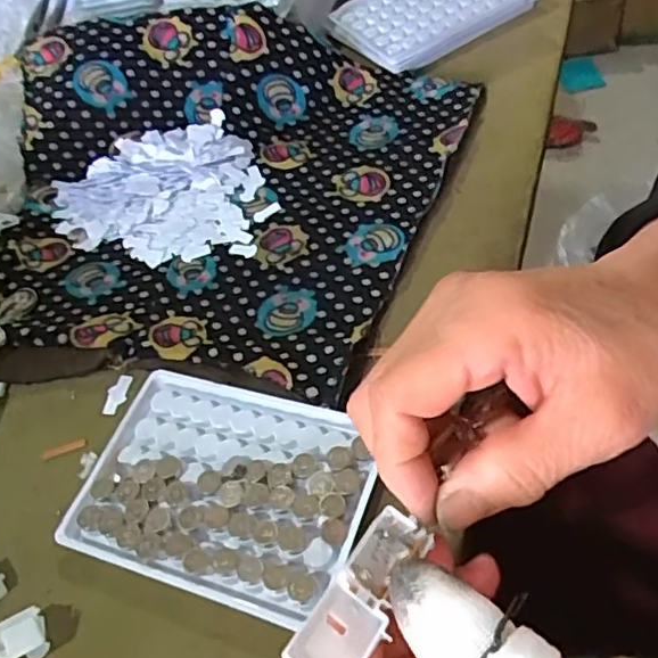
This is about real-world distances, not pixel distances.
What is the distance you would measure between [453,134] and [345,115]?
0.258 ft

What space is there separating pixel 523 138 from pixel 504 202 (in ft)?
0.180

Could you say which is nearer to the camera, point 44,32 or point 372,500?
point 372,500

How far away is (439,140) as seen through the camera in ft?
1.344

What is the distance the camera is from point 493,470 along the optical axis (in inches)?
7.64

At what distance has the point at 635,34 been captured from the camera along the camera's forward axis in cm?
163.4

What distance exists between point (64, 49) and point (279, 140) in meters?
0.151

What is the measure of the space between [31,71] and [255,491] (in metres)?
0.330

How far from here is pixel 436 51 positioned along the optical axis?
1.525ft

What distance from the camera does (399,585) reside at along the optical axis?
7.22 inches

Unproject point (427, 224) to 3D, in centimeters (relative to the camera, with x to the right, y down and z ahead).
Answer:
(5.6, -5.8, 37.3)

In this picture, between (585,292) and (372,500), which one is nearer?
(585,292)

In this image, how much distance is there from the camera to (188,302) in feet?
1.202

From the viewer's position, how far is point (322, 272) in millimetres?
362

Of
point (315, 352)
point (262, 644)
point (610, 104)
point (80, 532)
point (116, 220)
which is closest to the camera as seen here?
point (262, 644)

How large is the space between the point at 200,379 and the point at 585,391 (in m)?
0.197

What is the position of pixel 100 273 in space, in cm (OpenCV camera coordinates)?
(-13.5, -3.2, 39.3)

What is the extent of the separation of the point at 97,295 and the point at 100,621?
7.24 inches

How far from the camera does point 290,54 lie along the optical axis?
44.0 cm

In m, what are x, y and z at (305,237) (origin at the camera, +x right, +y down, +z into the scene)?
(-0.013, -0.052, 0.378)

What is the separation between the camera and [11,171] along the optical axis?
0.432m

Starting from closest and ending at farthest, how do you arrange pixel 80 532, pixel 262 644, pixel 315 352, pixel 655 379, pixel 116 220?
1. pixel 655 379
2. pixel 262 644
3. pixel 80 532
4. pixel 315 352
5. pixel 116 220

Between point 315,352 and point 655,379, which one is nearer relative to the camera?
point 655,379
